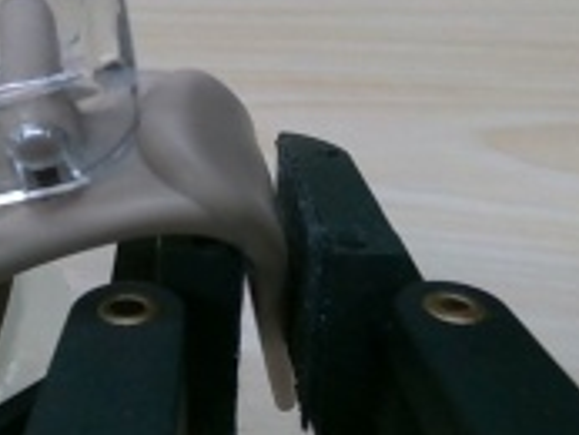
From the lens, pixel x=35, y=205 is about 8 centimeters away.
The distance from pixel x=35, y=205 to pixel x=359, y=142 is 14 centimeters.
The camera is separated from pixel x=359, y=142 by 21 centimeters.
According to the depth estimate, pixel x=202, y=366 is 8 centimeters from the camera.
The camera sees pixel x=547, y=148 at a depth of 21 centimeters.
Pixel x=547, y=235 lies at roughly 20 centimeters from the camera.
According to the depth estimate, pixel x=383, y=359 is 8 centimeters from the camera.
